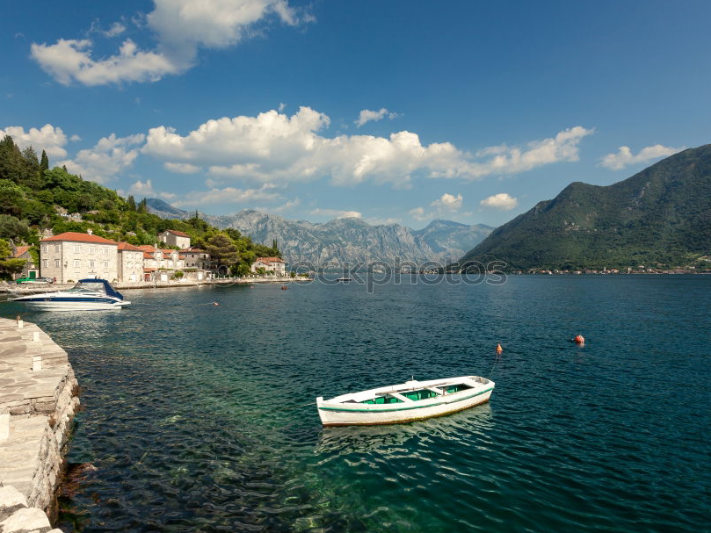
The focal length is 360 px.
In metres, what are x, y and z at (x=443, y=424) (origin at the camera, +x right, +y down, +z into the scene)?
(4.71, 8.53, 19.18)

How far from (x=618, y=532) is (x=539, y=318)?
51236 mm

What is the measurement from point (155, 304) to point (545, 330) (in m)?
66.8

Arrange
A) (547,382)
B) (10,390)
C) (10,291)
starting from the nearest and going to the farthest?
(10,390), (547,382), (10,291)

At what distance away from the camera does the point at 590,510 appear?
11995 mm

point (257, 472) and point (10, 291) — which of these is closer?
point (257, 472)

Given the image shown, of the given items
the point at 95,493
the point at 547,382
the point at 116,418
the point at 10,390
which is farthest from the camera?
the point at 547,382

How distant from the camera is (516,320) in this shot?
5513 centimetres

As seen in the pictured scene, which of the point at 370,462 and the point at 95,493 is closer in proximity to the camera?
the point at 95,493

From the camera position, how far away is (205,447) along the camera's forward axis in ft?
51.0

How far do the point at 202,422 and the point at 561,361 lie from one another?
28.8 meters

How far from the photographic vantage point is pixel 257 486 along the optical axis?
1290 centimetres

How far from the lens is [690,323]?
5025cm

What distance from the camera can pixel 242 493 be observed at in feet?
40.8

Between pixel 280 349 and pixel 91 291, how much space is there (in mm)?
47701

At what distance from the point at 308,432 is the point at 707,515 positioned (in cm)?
1515

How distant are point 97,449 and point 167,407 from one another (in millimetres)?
4735

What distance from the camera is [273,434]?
1725cm

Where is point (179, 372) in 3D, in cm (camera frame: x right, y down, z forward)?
(-1277, 784, 2633)

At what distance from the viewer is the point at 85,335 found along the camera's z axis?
38.6m

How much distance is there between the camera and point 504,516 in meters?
11.7

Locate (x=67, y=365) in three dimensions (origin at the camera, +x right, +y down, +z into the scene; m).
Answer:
(-15.68, 5.49, 19.76)

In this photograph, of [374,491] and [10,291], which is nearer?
[374,491]
